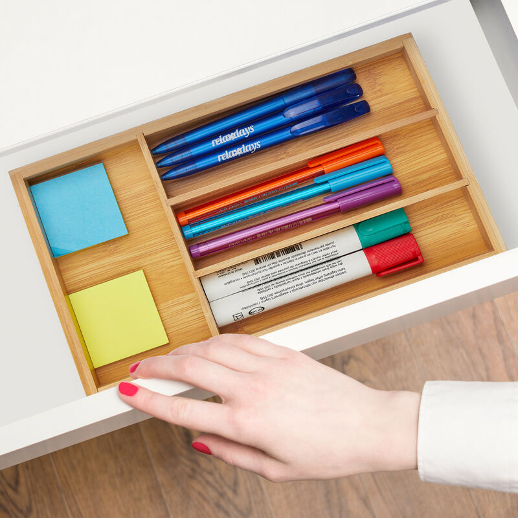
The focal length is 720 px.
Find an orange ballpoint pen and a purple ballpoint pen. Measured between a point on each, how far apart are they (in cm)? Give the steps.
Orange ballpoint pen: at (287, 179), depth ≈ 48.0 cm
Purple ballpoint pen: at (304, 215), depth ≈ 48.0 cm
Difference across the image ≈ 2.7 cm
Depth difference = 48.0 - 48.0 = 0.0 cm
Total distance = √(difference across the image² + depth difference²) = √(2.7² + 0.0²) = 2.7 cm
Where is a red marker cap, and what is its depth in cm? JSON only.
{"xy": [394, 255], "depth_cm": 47.4}
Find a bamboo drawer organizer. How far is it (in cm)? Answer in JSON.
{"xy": [158, 201], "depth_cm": 48.3}
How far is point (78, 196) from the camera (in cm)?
47.1
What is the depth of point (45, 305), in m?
0.47
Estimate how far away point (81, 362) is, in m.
0.46
